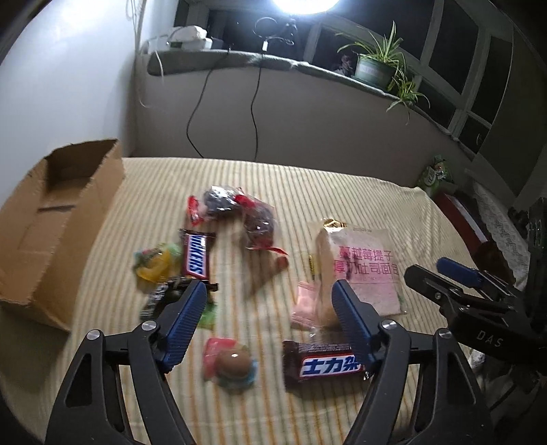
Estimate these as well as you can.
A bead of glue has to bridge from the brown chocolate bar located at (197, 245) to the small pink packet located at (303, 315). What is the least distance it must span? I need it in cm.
Approx. 7.9 cm
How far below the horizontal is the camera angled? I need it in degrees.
Approx. 43°
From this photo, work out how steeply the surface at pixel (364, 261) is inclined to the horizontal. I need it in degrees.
Approx. 12°
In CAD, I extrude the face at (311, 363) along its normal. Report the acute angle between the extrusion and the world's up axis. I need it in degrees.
Approx. 10°
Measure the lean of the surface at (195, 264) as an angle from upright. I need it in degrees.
Approx. 86°
